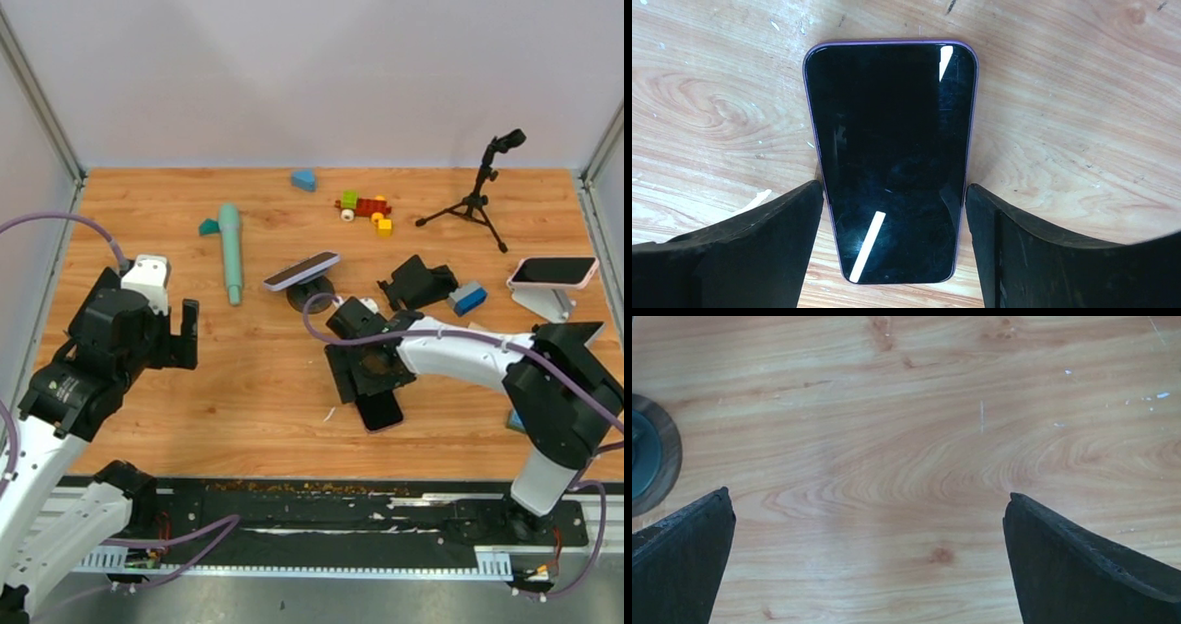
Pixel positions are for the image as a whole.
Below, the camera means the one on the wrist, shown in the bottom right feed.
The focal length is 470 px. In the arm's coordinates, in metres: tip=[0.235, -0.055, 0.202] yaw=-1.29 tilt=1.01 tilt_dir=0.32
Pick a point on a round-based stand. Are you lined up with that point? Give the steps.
Round-based stand: pixel (635, 467)
Going straight down, the gripper lands at: (882, 503)
Error right in the picture: about -0.177 m
Error up in the picture: about 0.023 m
Picture right, in the arm's axes = (cos(yaw), sin(yaw)) = (cos(-1.29), sin(-1.29)) = (0.277, -0.961)
Picture up, in the arm's axes = (-sin(yaw), cos(yaw)) = (0.961, 0.277)
Move = error right * picture right + error up * picture up = -0.177 * (0.277, -0.961) + 0.023 * (0.961, 0.277) = (-0.027, 0.176) m
New position = tip + move = (0.235, -0.055) + (-0.027, 0.176) = (0.208, 0.121) m
Distance to move = sqrt((-0.027)^2 + 0.176^2) = 0.178 m
Lined up (within 0.02 m)? 0.178 >= 0.02, so no
